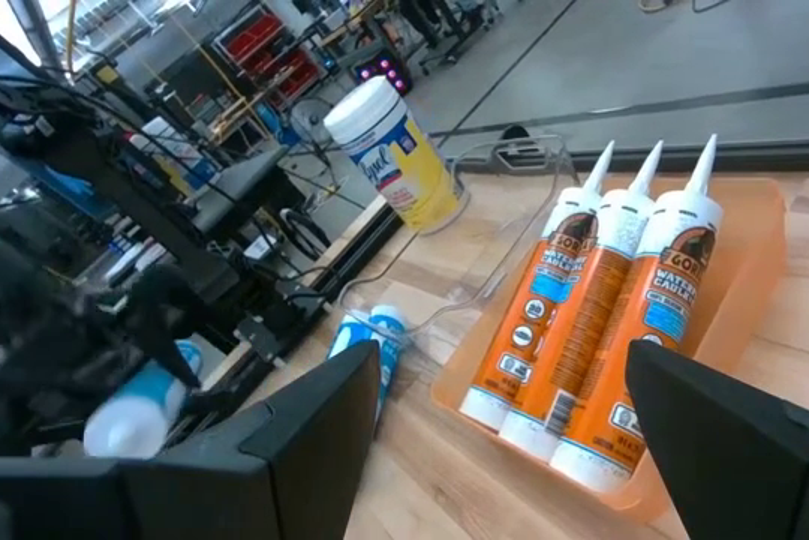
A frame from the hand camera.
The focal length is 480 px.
How far do I shift left or right to line up with the orange sealant tube located at (504, 374) in inches? Roughly is fine.
Answer: 1 inch to the right
How far to go forward till I'm level with the orange tray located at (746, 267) in inches? Roughly is fine.
Answer: about 8 inches
To point the jaws dead-on at the Gorilla sealant tube located at (600, 450), how much should they move horizontally and vertically in the gripper's own frame in inches? Roughly is fine.
Answer: 3 inches to the right; 6 inches down
In its own camera frame, must the tool tip rise or drop to point straight at the orange sealant tube located at (504, 374)?
Answer: down
Relative to the hand, does the orange tray fall on the left or right?
Answer: right
if the hand moves 10 inches straight ahead, does it still fall short of the Gorilla sealant tube located at (600, 450)
True or false?
Answer: false
i need the depth for the orange sealant tube located at (504, 374)
(Unit: inches) Roughly is fine.
Answer: about 15 inches
